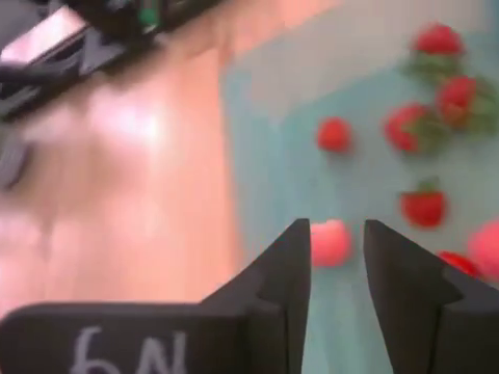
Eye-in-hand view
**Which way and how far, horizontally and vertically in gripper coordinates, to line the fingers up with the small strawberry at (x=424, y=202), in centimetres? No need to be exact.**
7 cm right, then 3 cm down.

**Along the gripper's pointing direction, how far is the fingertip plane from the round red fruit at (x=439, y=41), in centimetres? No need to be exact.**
16 cm.

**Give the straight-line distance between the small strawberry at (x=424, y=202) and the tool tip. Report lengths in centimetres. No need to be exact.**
12 cm.

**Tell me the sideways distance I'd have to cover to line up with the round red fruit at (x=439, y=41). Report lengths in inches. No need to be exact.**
3 in right.

